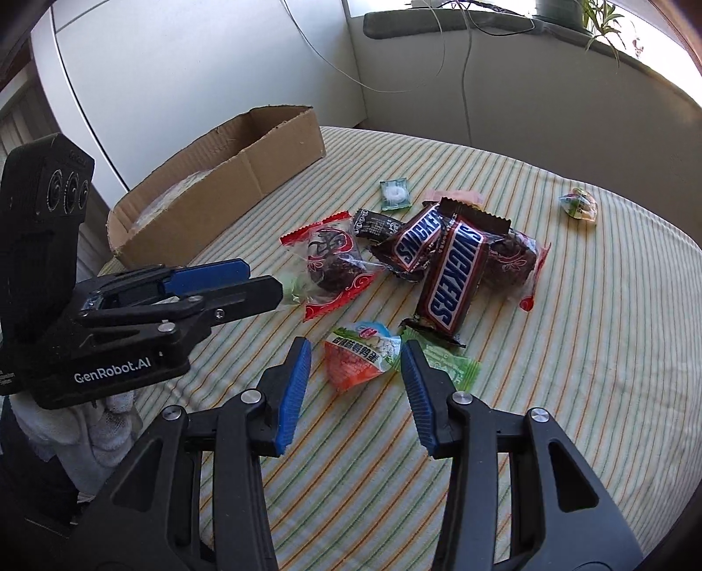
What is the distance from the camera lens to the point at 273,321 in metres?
0.168

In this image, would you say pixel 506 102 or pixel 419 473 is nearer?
pixel 419 473

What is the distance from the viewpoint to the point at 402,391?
0.424ft

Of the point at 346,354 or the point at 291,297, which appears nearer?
the point at 346,354

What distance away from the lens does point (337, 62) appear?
1.647 feet

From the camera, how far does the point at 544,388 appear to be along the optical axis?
11.1 cm

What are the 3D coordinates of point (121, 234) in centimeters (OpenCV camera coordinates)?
(-27.6, -5.1, 23.2)

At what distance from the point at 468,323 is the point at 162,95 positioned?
1.579 feet

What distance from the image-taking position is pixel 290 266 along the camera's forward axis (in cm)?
19.7

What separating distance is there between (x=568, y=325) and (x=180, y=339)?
20.0cm

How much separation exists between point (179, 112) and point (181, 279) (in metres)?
0.346

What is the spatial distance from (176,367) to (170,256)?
0.171 m

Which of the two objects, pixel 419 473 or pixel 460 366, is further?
pixel 460 366

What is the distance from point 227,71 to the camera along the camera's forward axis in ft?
1.076

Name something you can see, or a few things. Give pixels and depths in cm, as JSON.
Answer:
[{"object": "cardboard box", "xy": [263, 163], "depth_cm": 23.7}, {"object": "orange-and-green triangular packet", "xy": [362, 362], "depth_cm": 12.4}]

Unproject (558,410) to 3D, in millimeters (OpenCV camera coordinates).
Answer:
(111, 71, 101)

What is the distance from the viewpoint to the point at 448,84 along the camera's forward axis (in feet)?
1.524

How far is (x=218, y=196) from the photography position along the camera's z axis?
8.54 inches
